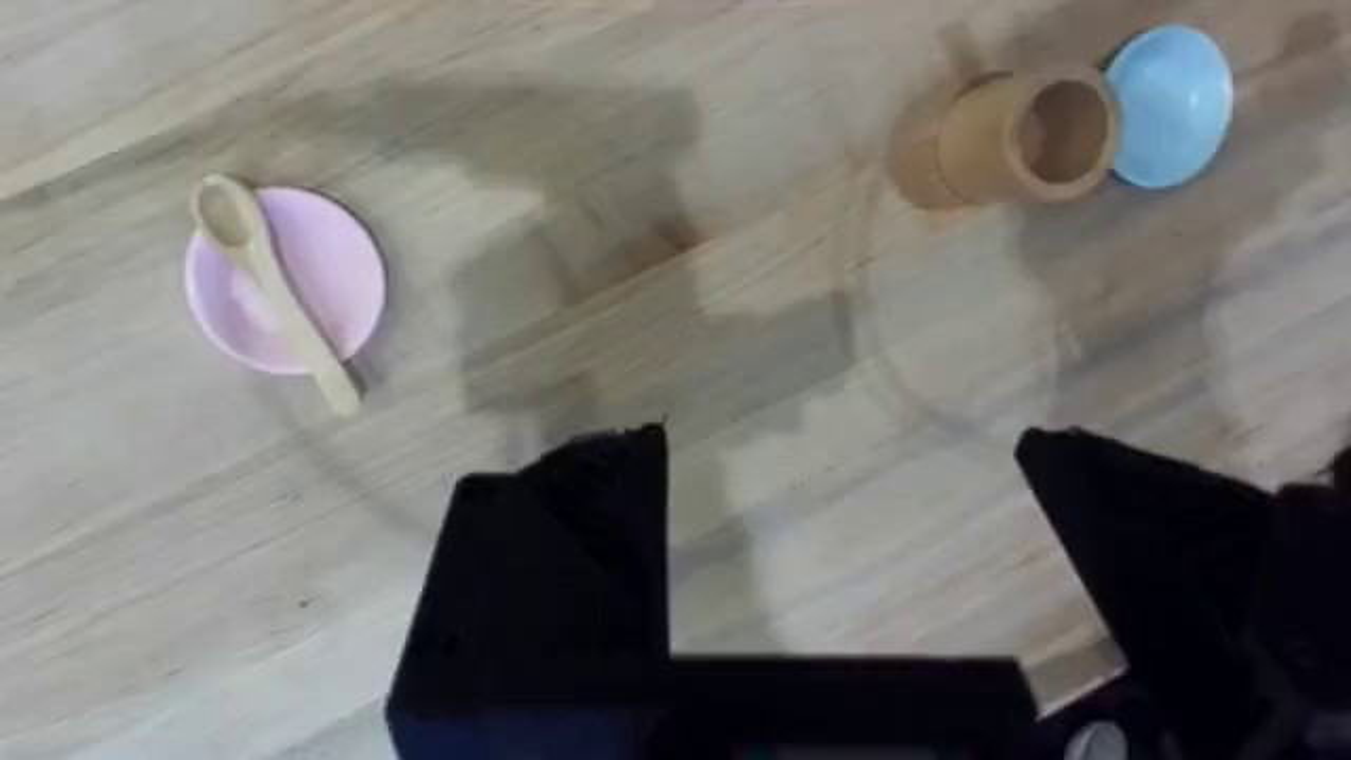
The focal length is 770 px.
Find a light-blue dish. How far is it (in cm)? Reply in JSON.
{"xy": [1170, 77], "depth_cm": 39.5}
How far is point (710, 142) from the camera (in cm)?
36.1
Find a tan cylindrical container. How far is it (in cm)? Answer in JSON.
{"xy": [1048, 146], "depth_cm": 37.5}
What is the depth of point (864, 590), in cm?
43.1
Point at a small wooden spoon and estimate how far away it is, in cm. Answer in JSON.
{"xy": [226, 212], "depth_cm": 31.8}
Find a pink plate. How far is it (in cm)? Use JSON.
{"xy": [321, 239], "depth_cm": 32.8}
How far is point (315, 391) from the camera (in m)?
0.349
